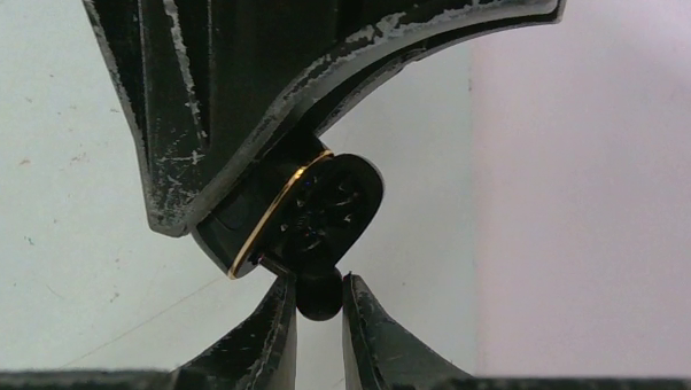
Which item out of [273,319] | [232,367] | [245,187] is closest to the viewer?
[232,367]

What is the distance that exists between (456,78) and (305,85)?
1.912 ft

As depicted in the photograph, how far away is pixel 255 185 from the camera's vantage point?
135 mm

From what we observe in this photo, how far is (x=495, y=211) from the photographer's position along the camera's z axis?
2.382 feet

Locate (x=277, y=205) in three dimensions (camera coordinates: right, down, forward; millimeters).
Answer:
(-19, 3, 135)

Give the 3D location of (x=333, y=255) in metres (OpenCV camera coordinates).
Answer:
(-0.004, 0.019, 0.151)

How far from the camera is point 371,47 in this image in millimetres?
95

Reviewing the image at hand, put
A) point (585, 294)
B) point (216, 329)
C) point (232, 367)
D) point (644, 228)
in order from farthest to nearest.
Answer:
point (585, 294), point (644, 228), point (216, 329), point (232, 367)

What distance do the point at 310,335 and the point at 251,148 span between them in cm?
40.6

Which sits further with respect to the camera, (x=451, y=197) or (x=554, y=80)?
(x=451, y=197)

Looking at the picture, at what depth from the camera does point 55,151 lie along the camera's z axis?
11.59 inches

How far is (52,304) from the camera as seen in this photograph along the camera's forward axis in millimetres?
301

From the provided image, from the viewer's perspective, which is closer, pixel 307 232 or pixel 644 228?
pixel 307 232

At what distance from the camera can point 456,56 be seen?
64.6 centimetres

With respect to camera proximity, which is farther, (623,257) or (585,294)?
(585,294)

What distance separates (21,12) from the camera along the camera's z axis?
0.27 meters

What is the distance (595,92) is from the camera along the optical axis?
0.60m

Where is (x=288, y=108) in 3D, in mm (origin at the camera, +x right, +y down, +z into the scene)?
(-13, -19, 109)

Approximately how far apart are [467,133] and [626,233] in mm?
234

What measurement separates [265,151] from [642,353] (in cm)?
70.8

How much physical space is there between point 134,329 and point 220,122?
0.920ft

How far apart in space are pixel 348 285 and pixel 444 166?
54.7cm

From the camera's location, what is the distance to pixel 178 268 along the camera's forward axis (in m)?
0.37
